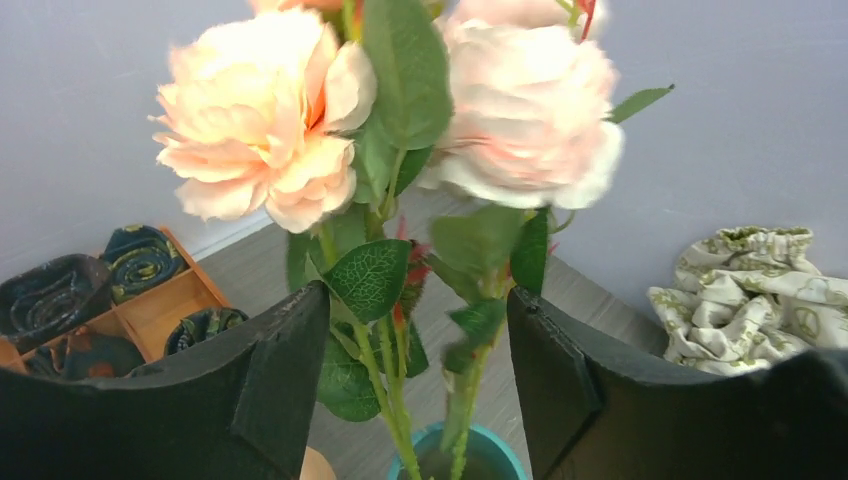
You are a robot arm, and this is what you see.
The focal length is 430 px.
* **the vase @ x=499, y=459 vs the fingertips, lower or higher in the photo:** lower
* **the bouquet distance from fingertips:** 2.7 inches
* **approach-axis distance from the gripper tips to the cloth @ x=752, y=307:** 5.6 inches
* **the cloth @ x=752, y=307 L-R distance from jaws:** right 13.0 inches
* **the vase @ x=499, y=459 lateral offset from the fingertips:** right 1.6 inches
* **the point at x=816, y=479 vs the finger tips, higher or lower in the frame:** lower
